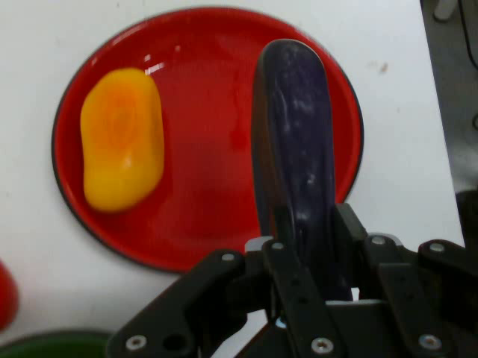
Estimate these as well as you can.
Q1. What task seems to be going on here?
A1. Picking up or placing an eggplant

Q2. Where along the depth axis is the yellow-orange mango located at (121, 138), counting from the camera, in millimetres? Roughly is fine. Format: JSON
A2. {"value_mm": 340}

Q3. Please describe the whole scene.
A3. A black gripper reaches in from the bottom and holds a dark purple eggplant over a red plate on a white table. A yellow-orange item that looks like a mango sits on the left part of the plate. Part of a round red object shows at the left edge, and part of something green with a dark rim shows at the bottom left.

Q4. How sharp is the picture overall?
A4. It is a little soft and low in detail, but the main objects are easy to make out.

